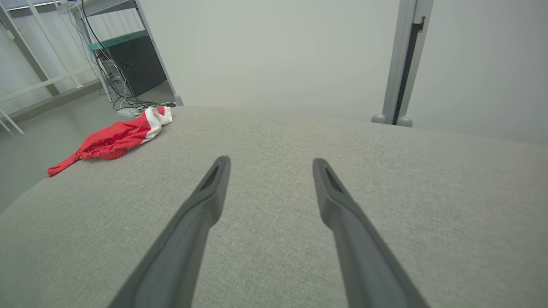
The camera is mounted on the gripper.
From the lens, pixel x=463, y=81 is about forty-nine centimetres away.
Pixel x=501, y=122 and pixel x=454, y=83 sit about fifteen centimetres from each other.
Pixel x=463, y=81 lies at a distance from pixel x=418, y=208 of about forty-seven centimetres.
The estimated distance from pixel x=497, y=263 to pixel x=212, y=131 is forty-four centimetres.
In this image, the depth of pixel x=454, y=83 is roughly fifty centimetres.
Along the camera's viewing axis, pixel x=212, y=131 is forty-three centimetres out.
